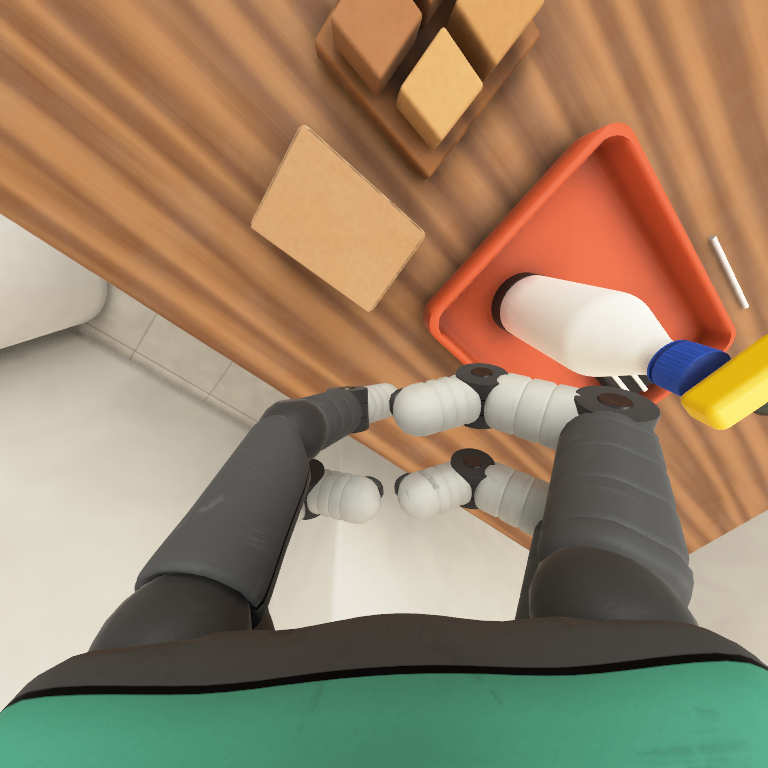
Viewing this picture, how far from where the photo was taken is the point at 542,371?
16.48 inches

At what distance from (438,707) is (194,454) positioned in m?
1.261

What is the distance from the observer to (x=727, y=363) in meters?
0.162

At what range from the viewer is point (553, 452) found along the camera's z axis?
1.640 feet

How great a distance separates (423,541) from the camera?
1.030 metres

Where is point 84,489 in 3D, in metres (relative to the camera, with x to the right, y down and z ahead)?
(-0.779, 0.275, 0.768)

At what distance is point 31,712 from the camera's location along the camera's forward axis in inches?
1.00

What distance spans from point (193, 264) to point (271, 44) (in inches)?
8.30

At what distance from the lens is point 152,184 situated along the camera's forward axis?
293mm

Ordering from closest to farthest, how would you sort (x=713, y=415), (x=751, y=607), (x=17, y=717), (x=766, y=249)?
1. (x=17, y=717)
2. (x=713, y=415)
3. (x=766, y=249)
4. (x=751, y=607)

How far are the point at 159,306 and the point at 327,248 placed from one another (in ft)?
0.742

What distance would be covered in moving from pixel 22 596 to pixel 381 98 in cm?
102.5

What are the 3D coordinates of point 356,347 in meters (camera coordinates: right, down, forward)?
(-0.036, -0.048, 0.387)

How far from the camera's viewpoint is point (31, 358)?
0.914 metres

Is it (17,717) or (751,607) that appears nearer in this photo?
(17,717)

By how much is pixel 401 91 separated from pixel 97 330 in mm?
1389

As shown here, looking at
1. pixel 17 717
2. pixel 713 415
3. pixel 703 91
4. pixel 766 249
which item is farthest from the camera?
pixel 766 249

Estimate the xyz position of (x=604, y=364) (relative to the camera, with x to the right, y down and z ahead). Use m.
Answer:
(0.168, -0.015, 0.225)

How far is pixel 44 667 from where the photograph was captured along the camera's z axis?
53.9 cm

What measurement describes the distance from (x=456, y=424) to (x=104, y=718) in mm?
81

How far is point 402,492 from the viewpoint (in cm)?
10.4

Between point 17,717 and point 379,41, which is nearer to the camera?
point 17,717
